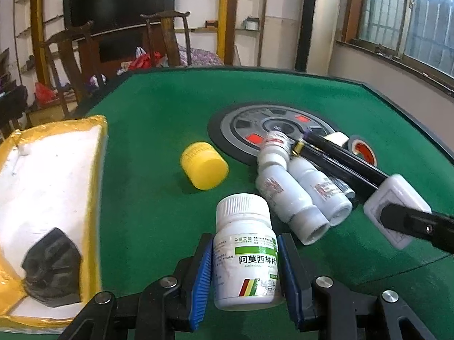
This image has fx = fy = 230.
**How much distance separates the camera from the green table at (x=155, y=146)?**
About 11 inches.

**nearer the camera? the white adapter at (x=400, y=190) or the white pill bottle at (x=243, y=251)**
The white pill bottle.

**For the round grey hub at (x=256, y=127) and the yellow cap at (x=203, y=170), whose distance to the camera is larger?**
The round grey hub.

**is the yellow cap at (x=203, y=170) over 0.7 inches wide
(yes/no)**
Yes.

